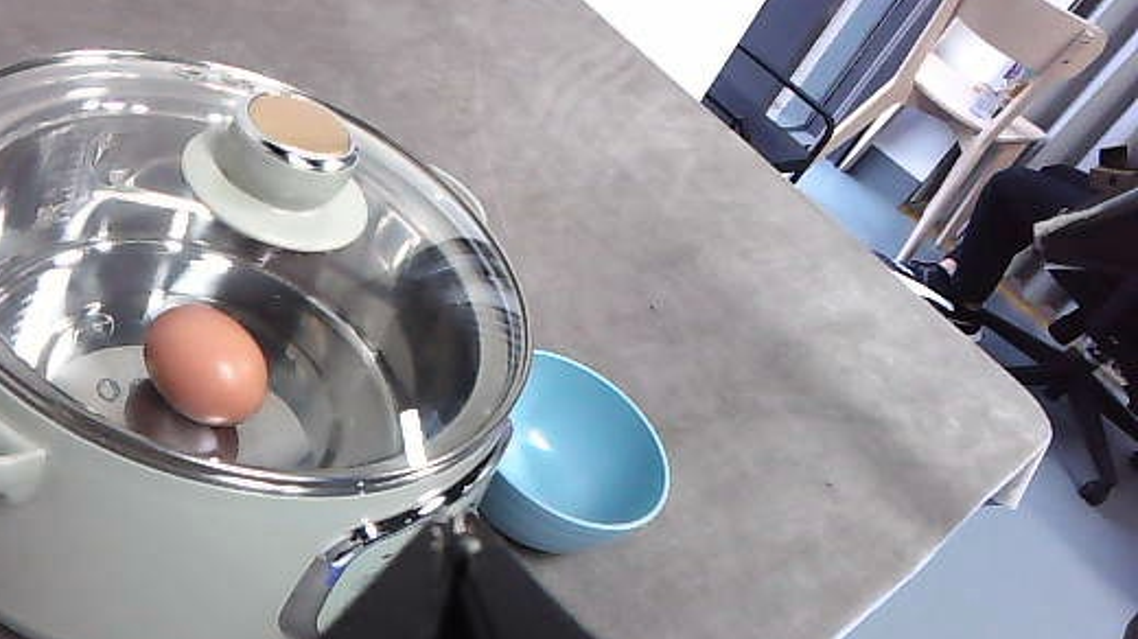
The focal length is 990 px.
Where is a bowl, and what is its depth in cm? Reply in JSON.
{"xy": [581, 480], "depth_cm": 54.4}
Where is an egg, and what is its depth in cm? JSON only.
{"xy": [206, 364], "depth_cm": 40.0}
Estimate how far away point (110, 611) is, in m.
0.336
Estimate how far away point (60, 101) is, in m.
0.396
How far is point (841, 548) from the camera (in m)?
0.632
